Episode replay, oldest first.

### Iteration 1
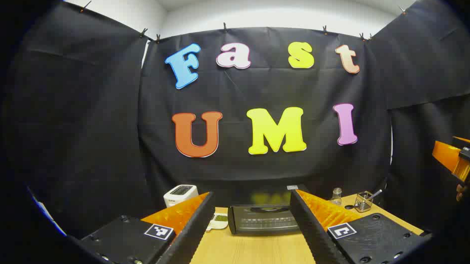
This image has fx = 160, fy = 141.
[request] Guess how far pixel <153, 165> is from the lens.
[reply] about 0.897m
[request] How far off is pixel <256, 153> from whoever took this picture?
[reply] about 0.872m
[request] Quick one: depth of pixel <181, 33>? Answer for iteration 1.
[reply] about 1.051m

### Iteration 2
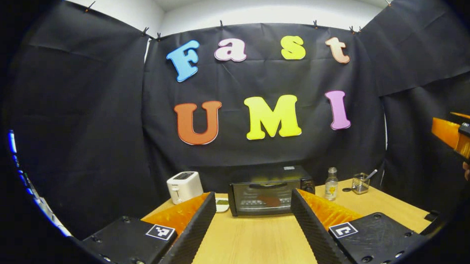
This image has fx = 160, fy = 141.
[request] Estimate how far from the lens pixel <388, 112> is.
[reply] about 0.727m
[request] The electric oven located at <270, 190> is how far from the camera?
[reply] about 0.552m
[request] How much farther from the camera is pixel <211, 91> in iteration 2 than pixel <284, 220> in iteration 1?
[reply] 0.504m
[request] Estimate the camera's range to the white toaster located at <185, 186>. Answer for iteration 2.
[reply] about 0.686m
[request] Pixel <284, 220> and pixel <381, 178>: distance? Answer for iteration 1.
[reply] about 0.876m
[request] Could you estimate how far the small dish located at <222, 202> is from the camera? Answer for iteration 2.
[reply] about 0.735m
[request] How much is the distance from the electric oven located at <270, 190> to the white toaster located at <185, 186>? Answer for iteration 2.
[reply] about 0.387m
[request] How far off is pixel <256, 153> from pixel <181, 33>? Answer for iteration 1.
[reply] about 1.218m
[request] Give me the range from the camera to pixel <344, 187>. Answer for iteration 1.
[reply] about 0.770m
